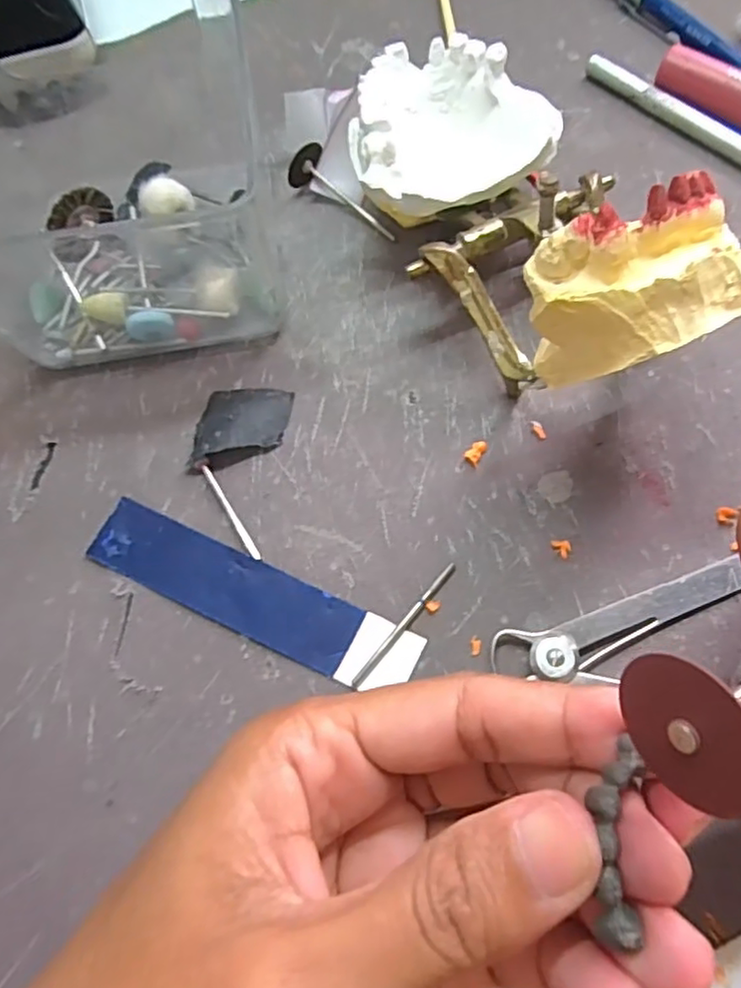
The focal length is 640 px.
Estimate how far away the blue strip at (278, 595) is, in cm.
18.7
